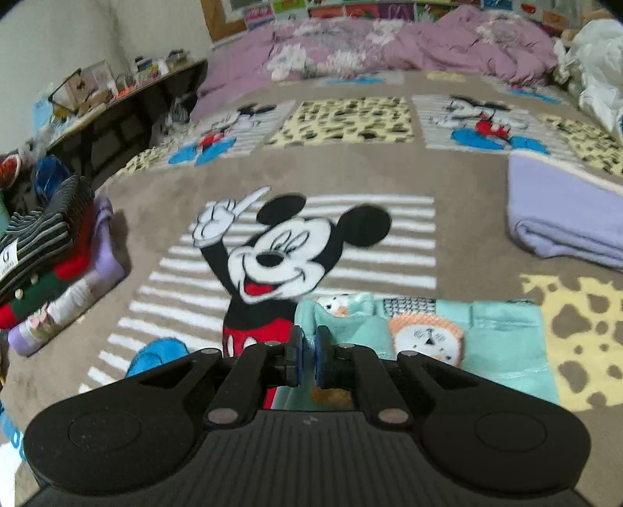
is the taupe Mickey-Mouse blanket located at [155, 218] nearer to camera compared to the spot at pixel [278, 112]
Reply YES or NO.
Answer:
YES
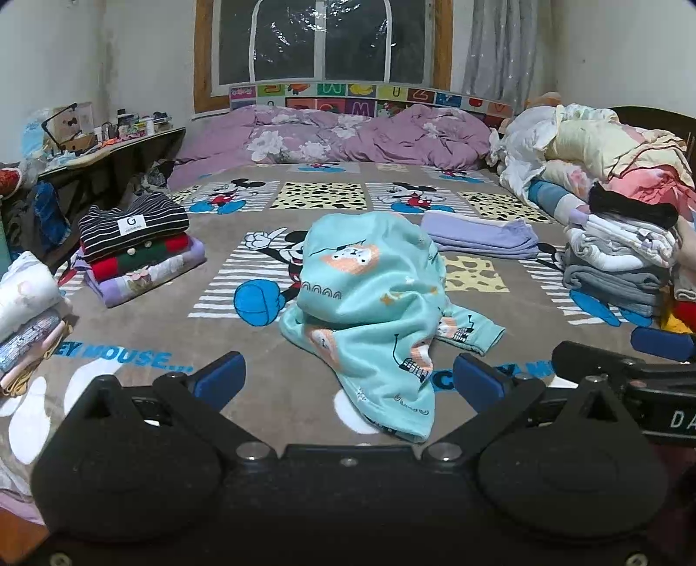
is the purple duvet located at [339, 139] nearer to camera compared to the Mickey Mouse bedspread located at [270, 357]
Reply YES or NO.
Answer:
NO
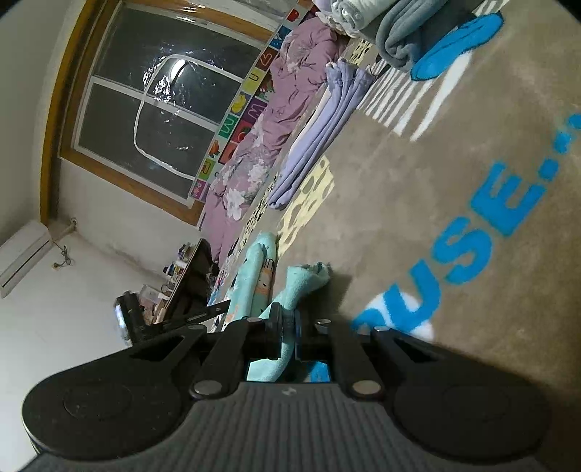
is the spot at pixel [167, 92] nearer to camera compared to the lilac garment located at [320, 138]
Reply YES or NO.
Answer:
NO
